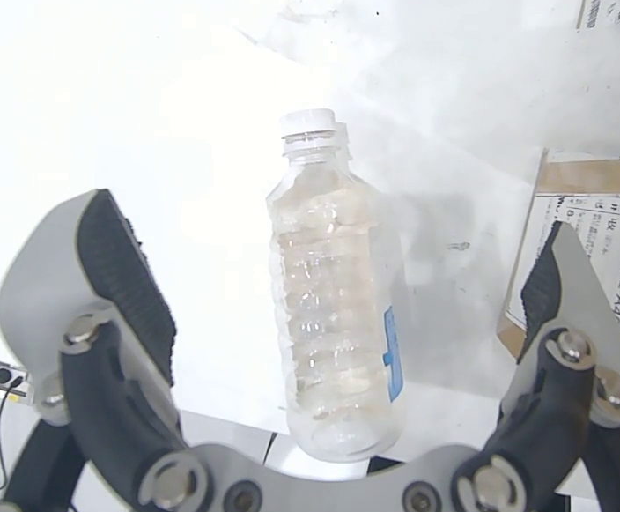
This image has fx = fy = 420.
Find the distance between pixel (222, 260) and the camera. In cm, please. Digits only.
27.7
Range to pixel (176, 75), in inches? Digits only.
10.0
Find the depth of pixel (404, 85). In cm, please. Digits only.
24.0
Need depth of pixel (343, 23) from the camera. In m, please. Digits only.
0.236
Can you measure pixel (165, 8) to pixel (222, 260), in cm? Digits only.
16.1
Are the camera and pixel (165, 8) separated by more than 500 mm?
no
